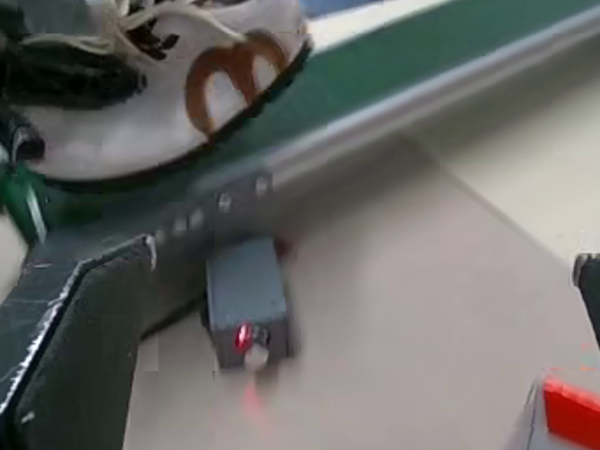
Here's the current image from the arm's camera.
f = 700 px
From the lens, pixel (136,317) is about 9.8 centimetres away.
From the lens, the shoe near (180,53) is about 32.7 centimetres away.
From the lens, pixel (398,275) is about 39.5 centimetres away.
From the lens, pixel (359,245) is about 41.8 centimetres away.
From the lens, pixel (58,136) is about 31.3 centimetres away.
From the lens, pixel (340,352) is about 35.2 centimetres away.
